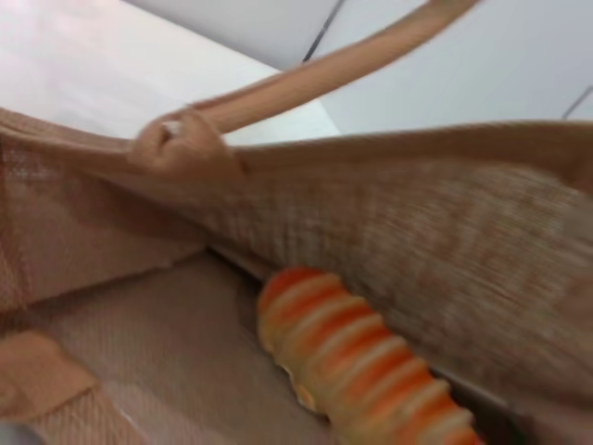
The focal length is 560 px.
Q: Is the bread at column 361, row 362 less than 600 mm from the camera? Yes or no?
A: Yes
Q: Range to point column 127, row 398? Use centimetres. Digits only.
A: 22.4
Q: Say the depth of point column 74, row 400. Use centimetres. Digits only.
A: 21.3
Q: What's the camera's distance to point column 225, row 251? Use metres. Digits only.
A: 0.309
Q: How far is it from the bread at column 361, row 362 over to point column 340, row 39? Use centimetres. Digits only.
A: 59.3
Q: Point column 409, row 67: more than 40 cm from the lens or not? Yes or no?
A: Yes
